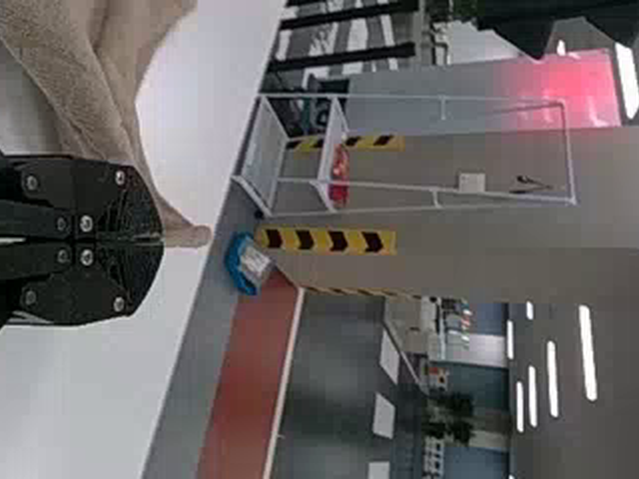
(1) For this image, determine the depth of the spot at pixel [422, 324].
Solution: about 732.0 cm
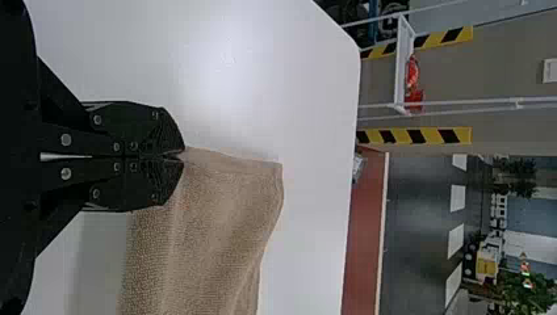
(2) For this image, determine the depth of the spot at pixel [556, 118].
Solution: about 141.6 cm
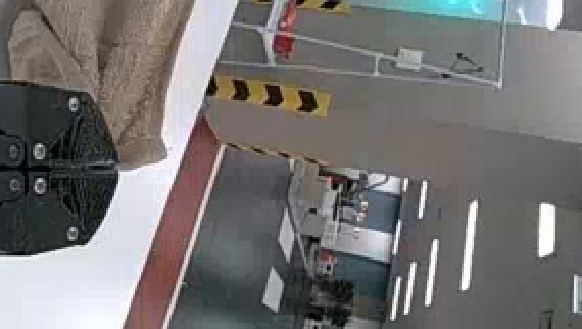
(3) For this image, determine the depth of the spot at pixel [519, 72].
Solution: about 230.5 cm
